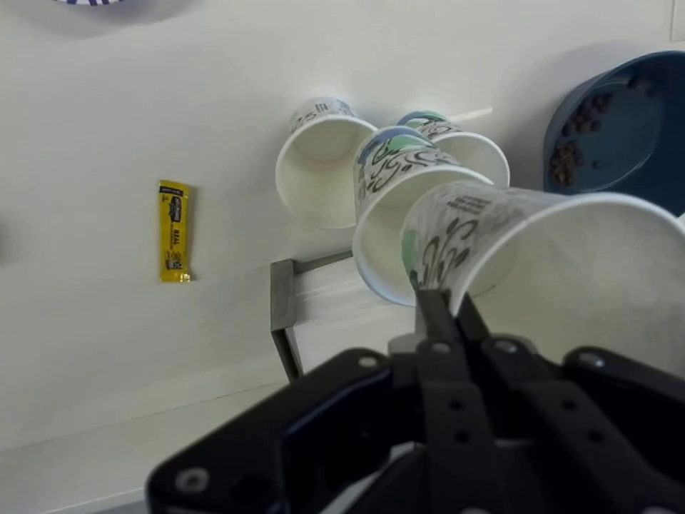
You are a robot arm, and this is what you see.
depth of the spot at pixel (223, 165) (metres):
0.487
camera-to-spot at pixel (612, 259) distance (metres):
0.198
the spot at pixel (5, 83) distance from lens (metres):
0.429
lens-to-spot at pixel (290, 403) distance (metres):
0.105
the spot at pixel (421, 268) range from camera (metres):
0.208
